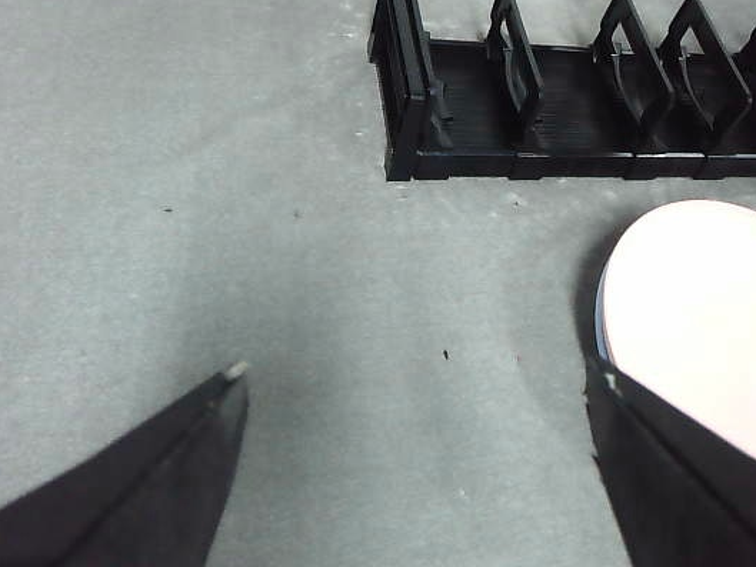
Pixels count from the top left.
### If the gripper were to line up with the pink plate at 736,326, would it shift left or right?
right

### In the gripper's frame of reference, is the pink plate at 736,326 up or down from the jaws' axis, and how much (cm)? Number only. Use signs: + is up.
-13.3

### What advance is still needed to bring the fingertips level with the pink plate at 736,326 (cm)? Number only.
25.8

